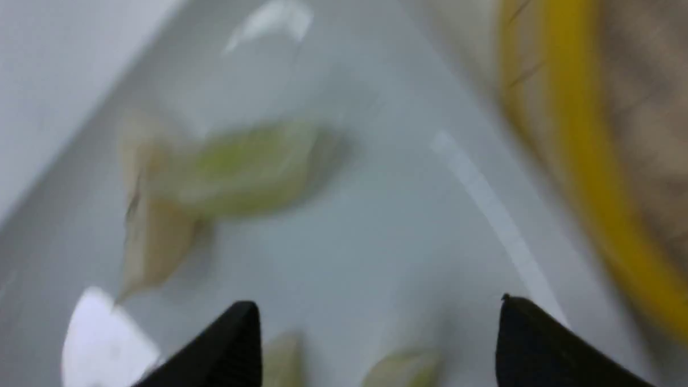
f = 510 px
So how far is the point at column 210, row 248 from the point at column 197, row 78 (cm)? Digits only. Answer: 8
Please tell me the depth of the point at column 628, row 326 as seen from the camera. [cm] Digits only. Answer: 19
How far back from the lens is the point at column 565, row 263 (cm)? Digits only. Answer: 20
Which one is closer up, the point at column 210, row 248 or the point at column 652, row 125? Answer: point at column 652, row 125
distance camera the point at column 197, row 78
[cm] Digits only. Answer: 24
